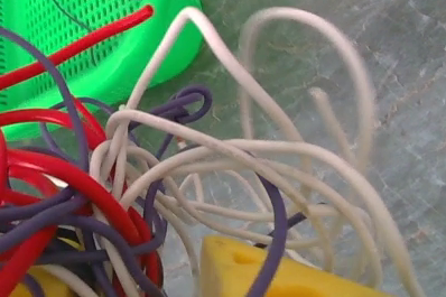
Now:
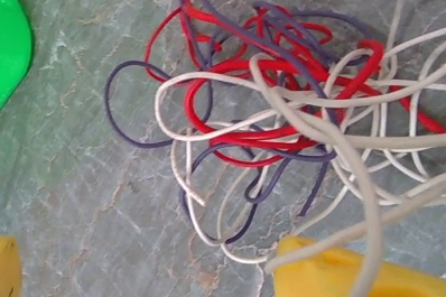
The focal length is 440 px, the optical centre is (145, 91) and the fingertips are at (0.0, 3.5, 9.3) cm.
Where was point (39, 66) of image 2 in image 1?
[198, 70]
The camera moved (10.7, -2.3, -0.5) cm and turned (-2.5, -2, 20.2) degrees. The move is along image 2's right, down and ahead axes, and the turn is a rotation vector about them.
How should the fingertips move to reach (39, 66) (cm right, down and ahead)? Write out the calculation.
Match in image 1: (198, 70)
Lens distortion: small
With the camera's turn undone = (198, 70) rotated by (2.5, 2, -20.2) degrees = (200, 31)
Disparity in x = 200 - 39 = 161 px
Pixels from centre = 200 - 145 = 55 px
Depth = (focal length · move right - pixels from centre · move ahead) / disparity = (440 · 10.7 - 55 · (-0.5)) / 161 = (4708 - (-27.5)) / 161 = 4735.5 / 161 = 29.4 cm
Right of the camera = (x - centre x) · depth / focal length = (39 - 145) · 29.4 / 440 = -7.1 cm
Down from the camera = (y - centre y) · depth / focal length = (66 - 91) · 29.4 / 440 = -1.7 cm
From the fingertips = (right, down, depth) - fingertips = (-7.1, -1.7, 29.4) - (0.0, 3.5, 9.3) = (-7.1, -5.2, 20.1) cm
Is that point where the fingertips would close? no
